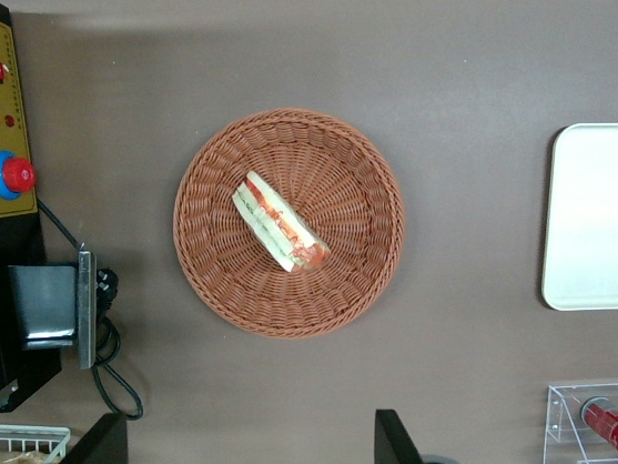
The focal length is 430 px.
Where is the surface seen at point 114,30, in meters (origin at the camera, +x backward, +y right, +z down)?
(-0.573, -0.254, -0.264)

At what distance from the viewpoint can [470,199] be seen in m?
0.609

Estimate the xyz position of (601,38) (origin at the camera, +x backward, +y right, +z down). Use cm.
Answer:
(-58.4, 39.7, -26.2)

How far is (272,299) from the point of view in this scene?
1.968 ft

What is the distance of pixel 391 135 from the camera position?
596 mm

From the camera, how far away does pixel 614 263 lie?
0.622 metres

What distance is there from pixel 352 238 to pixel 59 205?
40.8 centimetres

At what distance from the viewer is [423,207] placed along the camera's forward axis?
0.609 metres

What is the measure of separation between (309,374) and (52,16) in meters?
0.598

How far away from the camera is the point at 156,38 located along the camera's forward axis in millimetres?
575

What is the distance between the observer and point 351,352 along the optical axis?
63.3 centimetres

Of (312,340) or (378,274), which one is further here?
(312,340)

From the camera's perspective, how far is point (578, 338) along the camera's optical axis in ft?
2.089

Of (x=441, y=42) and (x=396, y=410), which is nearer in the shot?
(x=441, y=42)

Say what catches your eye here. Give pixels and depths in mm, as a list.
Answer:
- sandwich [280,224]: 543 mm
- round reddish-brown basket [212,275]: 585 mm
- cream tray [610,218]: 613 mm
- red button [10,174]: 518 mm

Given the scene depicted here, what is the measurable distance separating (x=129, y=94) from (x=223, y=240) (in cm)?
23.1

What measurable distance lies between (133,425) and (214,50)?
0.554 m
